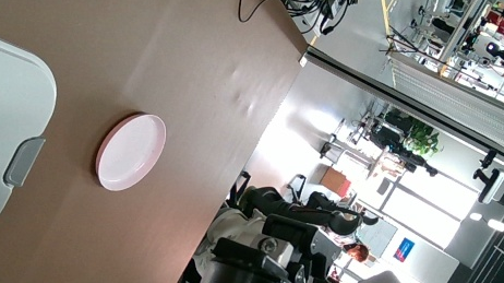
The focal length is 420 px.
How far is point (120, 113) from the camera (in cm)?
82.6
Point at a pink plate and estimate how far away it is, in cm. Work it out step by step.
Pixel: (131, 150)
Opposite edges: (100, 181), (160, 120)
Apparent size = √((160 − 100)² + (181 − 120)²) = 86 px
Real size ≈ 17.9 cm
Distance = focal length × real size ÷ apparent size = 420 × 17.9 ÷ 86 = 87.4 cm
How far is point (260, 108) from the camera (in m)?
1.408
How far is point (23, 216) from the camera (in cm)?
74.7
